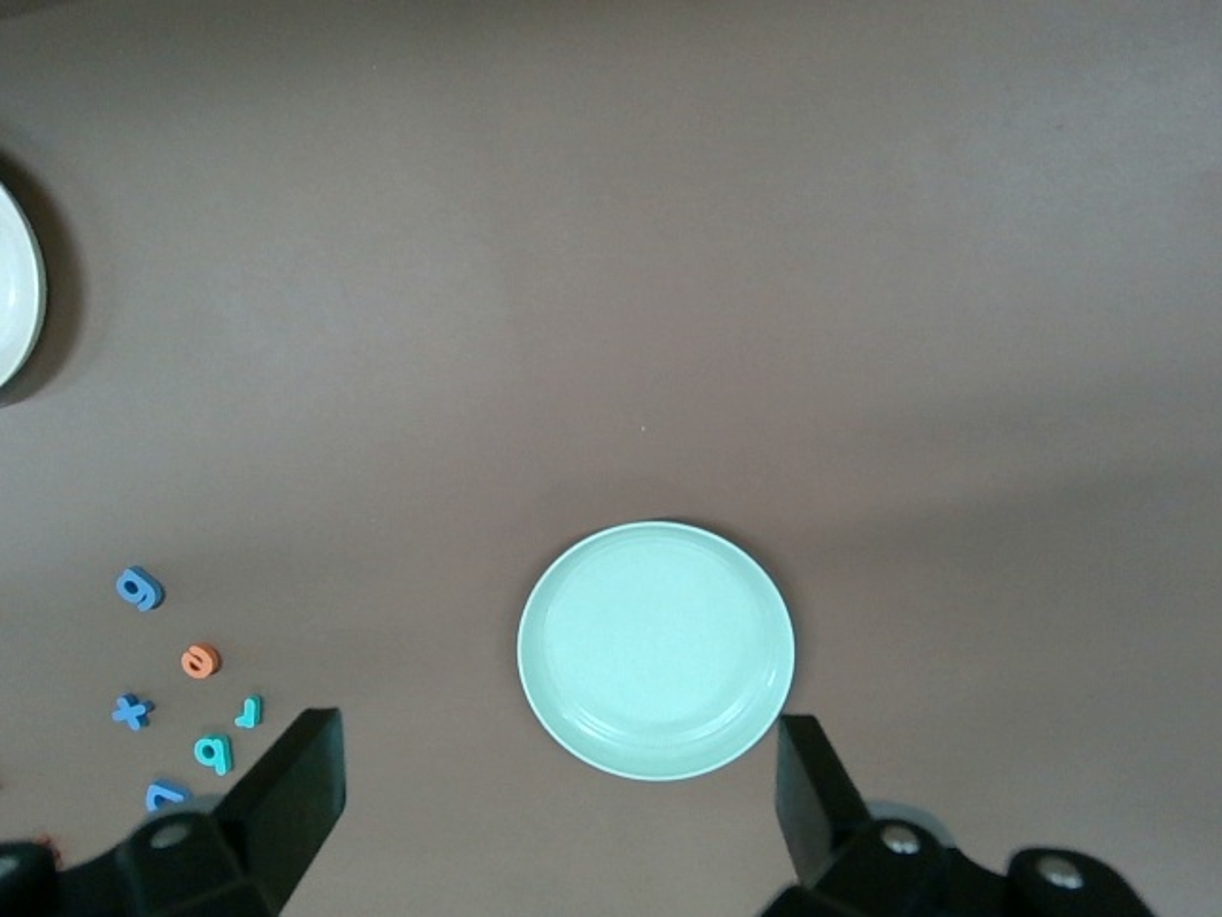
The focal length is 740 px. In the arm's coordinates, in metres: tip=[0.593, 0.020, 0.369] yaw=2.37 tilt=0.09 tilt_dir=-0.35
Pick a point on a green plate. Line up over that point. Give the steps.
Green plate: pixel (655, 652)
Spot straight below the gripper: (638, 466)
Error right in the image ≈ 0.013 m
Error up in the image ≈ -0.141 m
Image right, in the arm's axes = (cos(yaw), sin(yaw)) = (cos(2.37), sin(2.37)) = (-0.717, 0.697)
Image up, in the arm's axes = (-sin(yaw), cos(yaw)) = (-0.697, -0.717)
Move = error right × image right + error up × image up = 0.013 × (-0.717, 0.697) + (-0.141) × (-0.697, -0.717) = (0.089, 0.110) m
Goal = tip + move = (0.593, 0.020) + (0.089, 0.110) = (0.682, 0.130) m
Distance to move = √(0.089² + 0.110²) = 0.141 m
Already lined up (within 0.02 m)? 0.141 ≥ 0.02, so no
